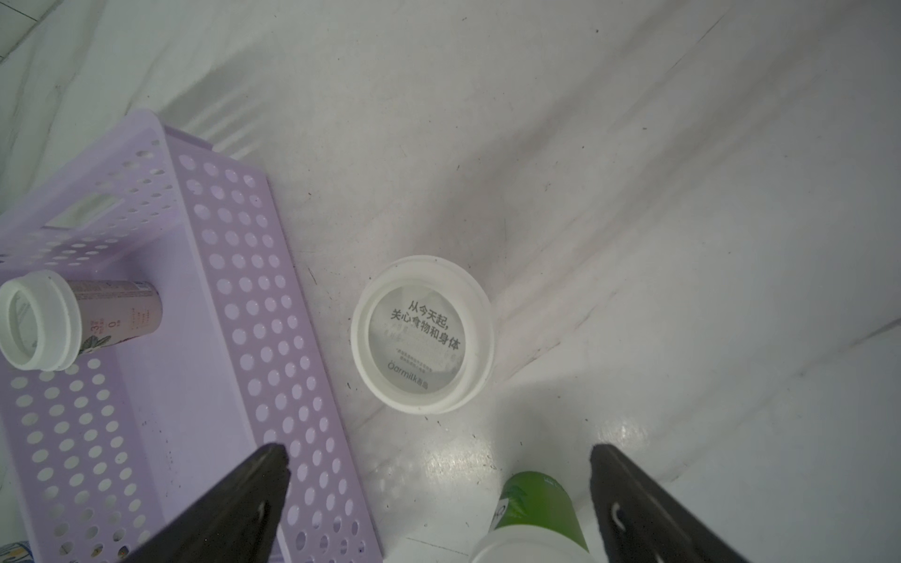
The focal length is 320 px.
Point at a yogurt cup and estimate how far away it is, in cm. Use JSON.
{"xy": [423, 321], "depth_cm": 15.6}
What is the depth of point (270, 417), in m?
0.194
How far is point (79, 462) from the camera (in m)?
0.276
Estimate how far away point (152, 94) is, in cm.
28.4
